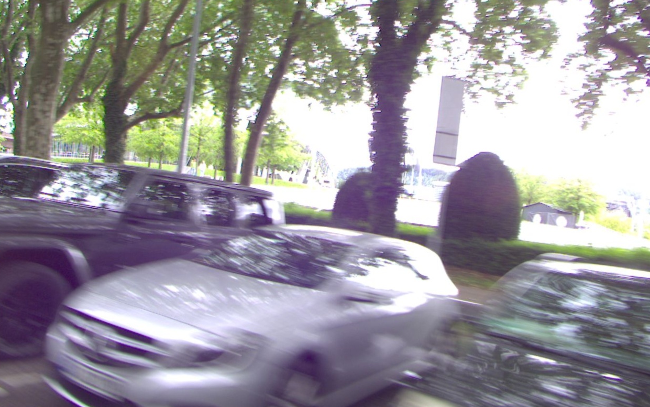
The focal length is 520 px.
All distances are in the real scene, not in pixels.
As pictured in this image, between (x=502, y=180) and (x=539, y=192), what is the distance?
58969 millimetres

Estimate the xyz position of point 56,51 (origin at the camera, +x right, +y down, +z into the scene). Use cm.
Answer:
(-661, -360, 1288)

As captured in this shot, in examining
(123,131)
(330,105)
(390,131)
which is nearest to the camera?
(390,131)

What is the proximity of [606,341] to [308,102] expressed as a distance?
22512 millimetres

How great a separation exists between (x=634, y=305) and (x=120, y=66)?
2285 cm

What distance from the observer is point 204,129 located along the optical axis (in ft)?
172

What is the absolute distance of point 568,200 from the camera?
6138 cm

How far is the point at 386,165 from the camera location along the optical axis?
1516 cm

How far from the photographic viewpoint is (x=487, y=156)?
1608cm

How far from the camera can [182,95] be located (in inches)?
901

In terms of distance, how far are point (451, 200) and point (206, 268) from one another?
12762 mm

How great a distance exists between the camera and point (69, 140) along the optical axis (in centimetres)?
5804

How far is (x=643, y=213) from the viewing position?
50327 mm

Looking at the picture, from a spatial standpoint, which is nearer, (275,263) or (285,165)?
(275,263)

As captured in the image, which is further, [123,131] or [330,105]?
[330,105]

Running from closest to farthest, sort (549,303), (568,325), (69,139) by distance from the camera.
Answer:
(568,325), (549,303), (69,139)

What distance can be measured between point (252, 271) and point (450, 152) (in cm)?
426

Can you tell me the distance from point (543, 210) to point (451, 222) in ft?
176

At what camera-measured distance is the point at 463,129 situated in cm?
760

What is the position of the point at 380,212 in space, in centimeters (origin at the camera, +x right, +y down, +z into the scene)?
(165, 25, 1521)

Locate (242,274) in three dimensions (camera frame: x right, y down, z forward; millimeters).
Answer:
(-647, 532, 4040)

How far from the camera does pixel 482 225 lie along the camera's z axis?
15.2 metres
